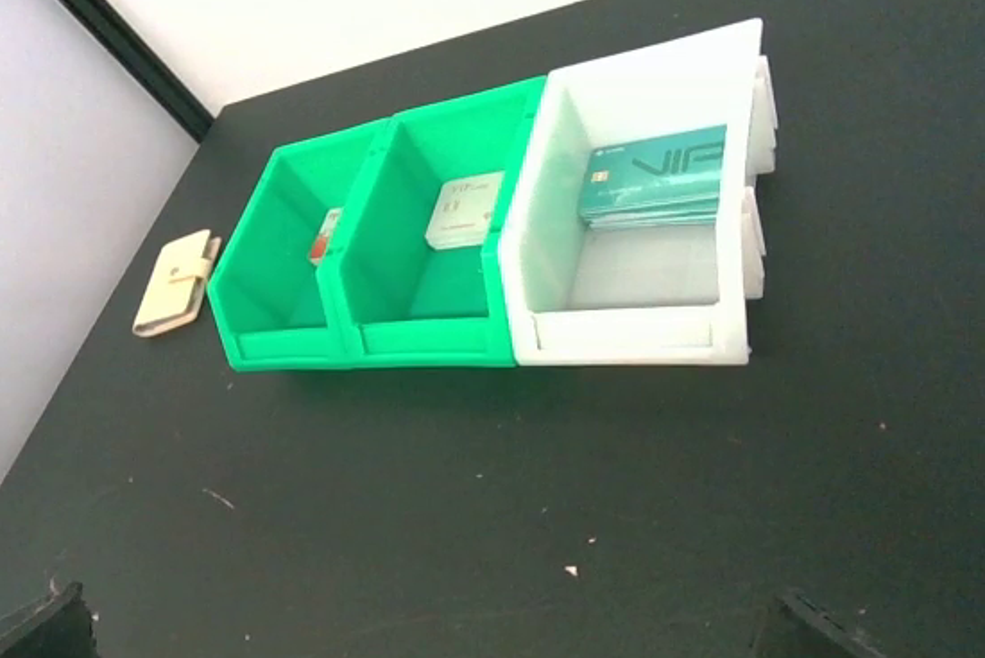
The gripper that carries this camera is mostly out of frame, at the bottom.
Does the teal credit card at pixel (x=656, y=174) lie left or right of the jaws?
With respect to the fingers, the teal credit card at pixel (x=656, y=174) is located on the right.
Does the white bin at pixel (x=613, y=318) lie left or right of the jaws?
With respect to the fingers, the white bin at pixel (x=613, y=318) is located on the right.
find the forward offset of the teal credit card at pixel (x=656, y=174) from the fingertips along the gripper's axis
The forward offset of the teal credit card at pixel (x=656, y=174) from the gripper's fingertips along the gripper's axis is 0.37 meters.
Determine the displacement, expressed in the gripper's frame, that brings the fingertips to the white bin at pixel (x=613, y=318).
The TCP reaches the white bin at pixel (x=613, y=318) after a tool-frame translation of 0.10 meters right, 0.05 meters down and 0.27 meters forward.
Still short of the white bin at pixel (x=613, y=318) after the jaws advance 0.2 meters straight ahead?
Yes
